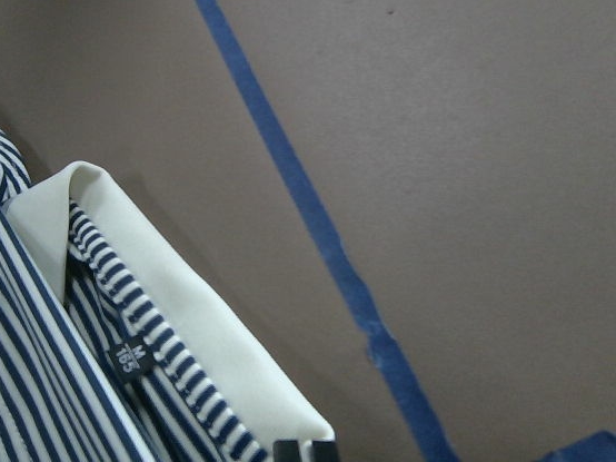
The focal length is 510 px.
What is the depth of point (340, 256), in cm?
20.3
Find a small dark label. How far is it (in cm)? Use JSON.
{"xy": [132, 359], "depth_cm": 17.7}
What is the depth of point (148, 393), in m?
0.173
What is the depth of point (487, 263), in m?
0.189
